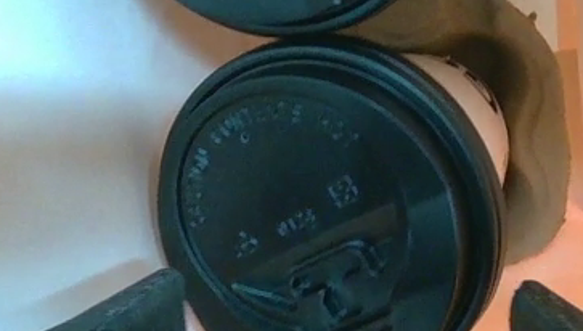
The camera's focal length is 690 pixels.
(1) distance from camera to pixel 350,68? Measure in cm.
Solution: around 14.8 cm
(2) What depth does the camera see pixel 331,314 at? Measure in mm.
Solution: around 153 mm
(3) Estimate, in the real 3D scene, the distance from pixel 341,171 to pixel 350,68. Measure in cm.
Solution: around 2.2 cm
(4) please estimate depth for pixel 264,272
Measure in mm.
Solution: around 159 mm
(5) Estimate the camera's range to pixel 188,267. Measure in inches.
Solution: around 6.5 in
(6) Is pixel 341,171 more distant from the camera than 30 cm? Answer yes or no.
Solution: no
